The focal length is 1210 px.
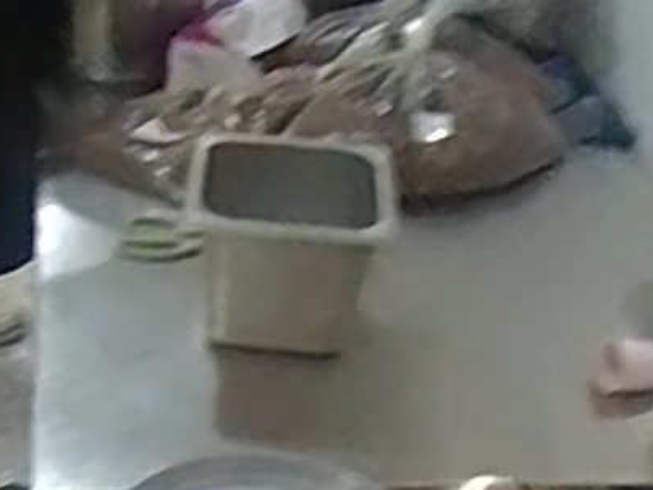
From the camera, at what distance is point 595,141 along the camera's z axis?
1523 millimetres

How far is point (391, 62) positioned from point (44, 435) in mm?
618

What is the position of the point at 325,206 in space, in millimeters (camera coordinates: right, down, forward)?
(-3, -33, 1046)

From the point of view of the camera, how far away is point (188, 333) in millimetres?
1106

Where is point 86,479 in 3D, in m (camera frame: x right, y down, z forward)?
(-0.188, 0.184, 0.936)

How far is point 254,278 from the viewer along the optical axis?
106.9 cm

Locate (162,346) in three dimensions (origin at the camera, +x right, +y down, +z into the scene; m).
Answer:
(-0.148, 0.092, 1.087)

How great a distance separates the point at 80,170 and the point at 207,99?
181 millimetres

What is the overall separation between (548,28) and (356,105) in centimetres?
37.4

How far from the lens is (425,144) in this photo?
1.314 meters

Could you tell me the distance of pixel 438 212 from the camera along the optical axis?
1352 mm

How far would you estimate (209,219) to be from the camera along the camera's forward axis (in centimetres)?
103.5

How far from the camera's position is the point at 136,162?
128.6 centimetres

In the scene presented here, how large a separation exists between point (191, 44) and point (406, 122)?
282 mm

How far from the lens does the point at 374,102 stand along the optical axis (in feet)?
4.394

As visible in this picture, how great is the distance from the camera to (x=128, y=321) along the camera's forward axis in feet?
3.550
